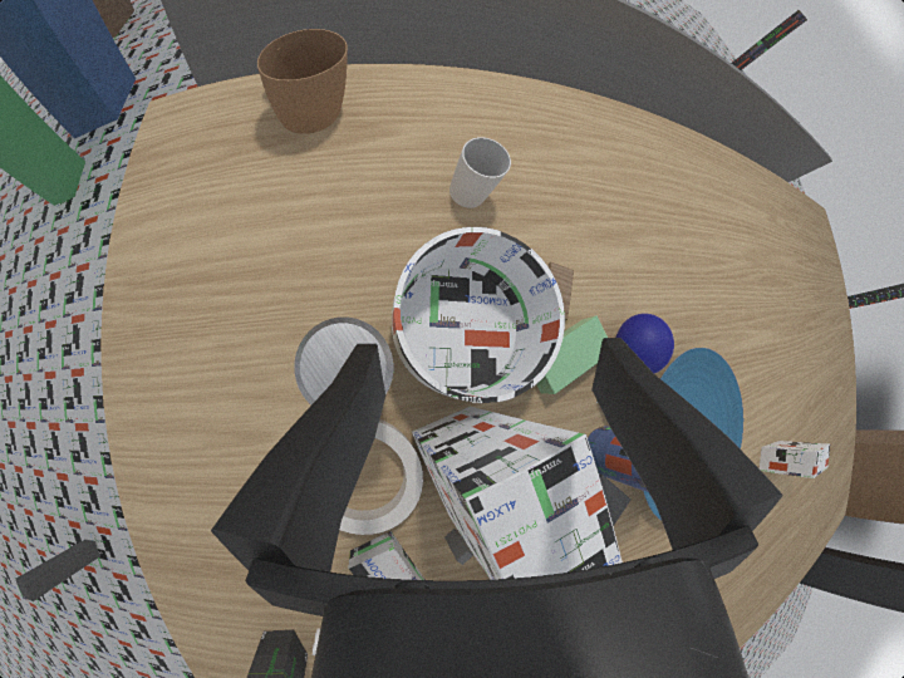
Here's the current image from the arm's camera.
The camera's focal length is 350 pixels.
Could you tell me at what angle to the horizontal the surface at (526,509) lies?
0°
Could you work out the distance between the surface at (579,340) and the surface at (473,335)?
103 millimetres
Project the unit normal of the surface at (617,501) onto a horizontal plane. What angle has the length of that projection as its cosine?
90°
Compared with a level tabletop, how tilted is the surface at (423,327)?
0°
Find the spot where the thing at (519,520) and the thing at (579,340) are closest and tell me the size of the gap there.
69 millimetres
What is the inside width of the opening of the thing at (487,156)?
43 millimetres
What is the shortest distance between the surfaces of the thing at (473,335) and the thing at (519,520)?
9 millimetres
